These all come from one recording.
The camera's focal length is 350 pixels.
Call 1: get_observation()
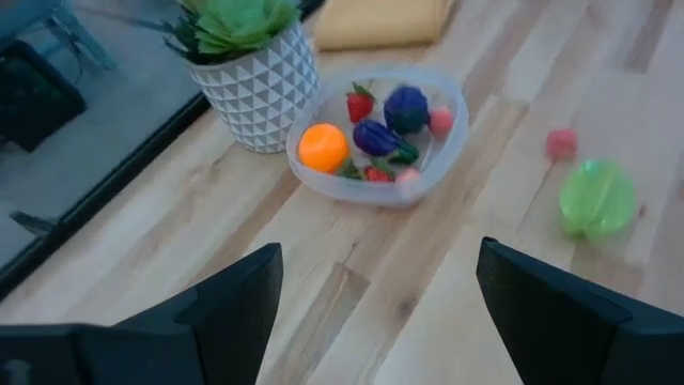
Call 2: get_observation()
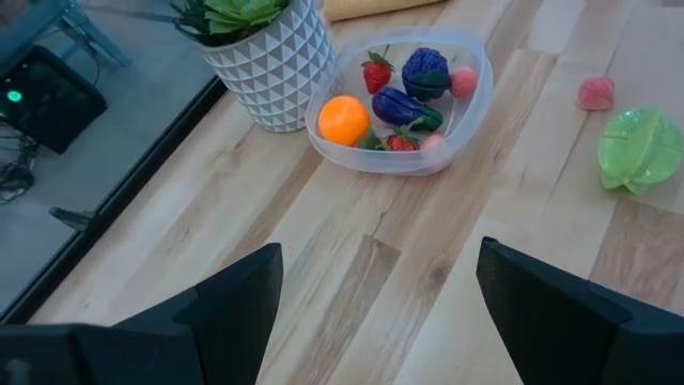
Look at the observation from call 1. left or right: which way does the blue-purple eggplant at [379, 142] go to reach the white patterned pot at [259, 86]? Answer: Left.
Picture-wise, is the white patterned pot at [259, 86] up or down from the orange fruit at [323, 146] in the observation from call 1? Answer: Up.
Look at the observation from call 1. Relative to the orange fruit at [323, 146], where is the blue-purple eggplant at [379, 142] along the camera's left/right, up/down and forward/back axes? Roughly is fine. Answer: Right by 5 cm, then up by 0 cm, then forward by 1 cm.
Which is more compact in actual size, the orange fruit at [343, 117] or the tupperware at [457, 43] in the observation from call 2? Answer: The orange fruit.
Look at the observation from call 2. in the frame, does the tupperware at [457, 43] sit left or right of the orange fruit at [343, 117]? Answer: Right.
